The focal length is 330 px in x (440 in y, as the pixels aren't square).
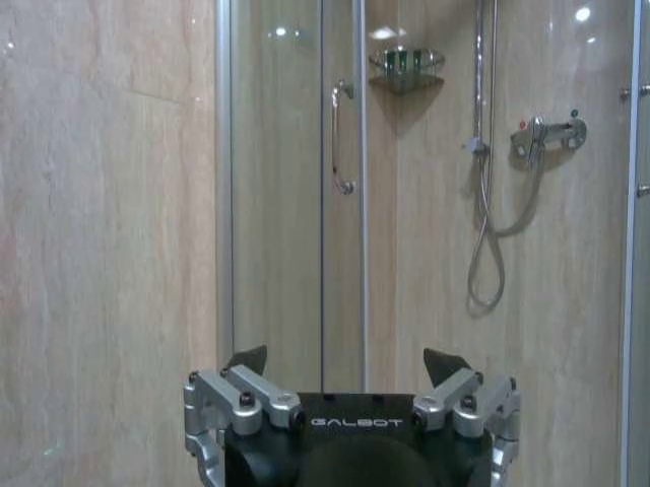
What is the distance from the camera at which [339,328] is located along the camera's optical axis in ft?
2.148

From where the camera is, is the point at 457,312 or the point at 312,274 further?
the point at 457,312

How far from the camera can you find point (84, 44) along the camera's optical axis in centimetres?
69.9

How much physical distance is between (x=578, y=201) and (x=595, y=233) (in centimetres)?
9.1

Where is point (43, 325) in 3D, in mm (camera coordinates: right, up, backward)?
(-577, -121, -661)

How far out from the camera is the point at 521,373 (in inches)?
44.63

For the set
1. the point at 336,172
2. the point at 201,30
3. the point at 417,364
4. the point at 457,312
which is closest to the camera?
the point at 336,172

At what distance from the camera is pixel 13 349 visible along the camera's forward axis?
632mm

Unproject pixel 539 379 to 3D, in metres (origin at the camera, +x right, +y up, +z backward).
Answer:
(0.715, -0.345, -1.118)

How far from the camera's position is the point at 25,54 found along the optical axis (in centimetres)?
63.7

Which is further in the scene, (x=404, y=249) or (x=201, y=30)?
(x=404, y=249)

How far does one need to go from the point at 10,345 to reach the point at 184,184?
1.363ft

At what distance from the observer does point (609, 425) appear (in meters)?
0.994

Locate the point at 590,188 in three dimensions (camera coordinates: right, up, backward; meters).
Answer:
(0.826, 0.135, -1.041)

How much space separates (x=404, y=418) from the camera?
0.135 m

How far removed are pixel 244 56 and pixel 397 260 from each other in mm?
908

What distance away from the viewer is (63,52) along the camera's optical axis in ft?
2.215

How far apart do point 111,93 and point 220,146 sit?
25.5 cm

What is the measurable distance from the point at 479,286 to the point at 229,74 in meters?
1.028

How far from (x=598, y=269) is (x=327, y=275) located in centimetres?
92.2

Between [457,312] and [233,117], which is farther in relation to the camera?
[457,312]

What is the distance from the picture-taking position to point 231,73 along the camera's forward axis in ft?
2.966

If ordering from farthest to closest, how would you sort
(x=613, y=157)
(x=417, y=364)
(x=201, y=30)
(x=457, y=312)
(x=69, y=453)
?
(x=417, y=364)
(x=457, y=312)
(x=613, y=157)
(x=201, y=30)
(x=69, y=453)
